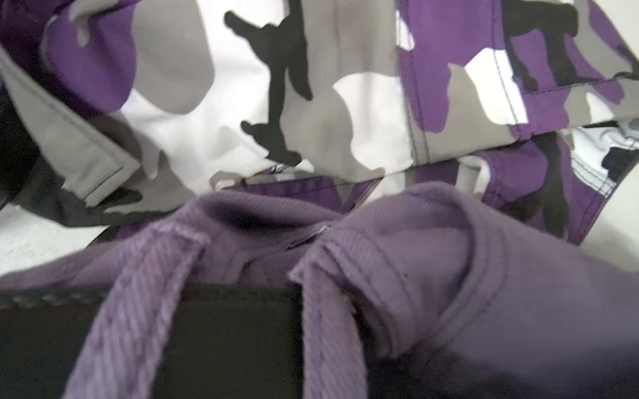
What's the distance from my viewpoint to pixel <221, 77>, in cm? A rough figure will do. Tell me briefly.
18 cm.
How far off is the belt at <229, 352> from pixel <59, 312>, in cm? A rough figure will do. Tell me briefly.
They're about 3 cm apart.
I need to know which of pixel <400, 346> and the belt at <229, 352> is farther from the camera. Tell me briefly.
Pixel <400, 346>, it's more distant.
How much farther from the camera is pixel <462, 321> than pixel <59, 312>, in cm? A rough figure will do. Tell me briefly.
By about 4 cm.
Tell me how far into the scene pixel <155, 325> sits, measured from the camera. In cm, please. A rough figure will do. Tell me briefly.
6 cm, roughly.
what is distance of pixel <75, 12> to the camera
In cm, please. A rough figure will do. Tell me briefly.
I'd estimate 15 cm.
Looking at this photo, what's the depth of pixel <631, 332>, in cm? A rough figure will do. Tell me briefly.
The camera is 10 cm from pixel <631, 332>.
